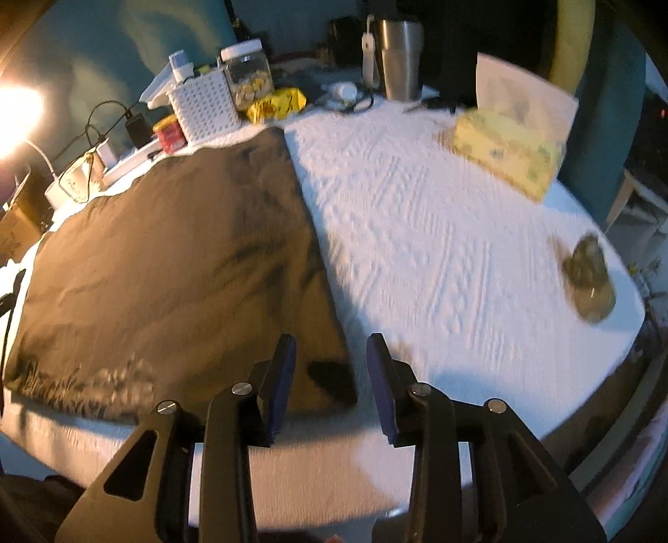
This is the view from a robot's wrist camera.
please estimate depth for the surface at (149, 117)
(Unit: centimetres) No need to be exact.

about 34 cm

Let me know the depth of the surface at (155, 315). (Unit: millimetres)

about 167 mm

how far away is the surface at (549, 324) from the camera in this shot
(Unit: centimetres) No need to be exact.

about 13 cm

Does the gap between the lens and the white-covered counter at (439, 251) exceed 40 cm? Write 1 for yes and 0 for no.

0

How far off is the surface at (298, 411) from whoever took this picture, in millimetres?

about 125 mm

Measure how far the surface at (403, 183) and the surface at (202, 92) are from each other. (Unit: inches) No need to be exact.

about 13 in

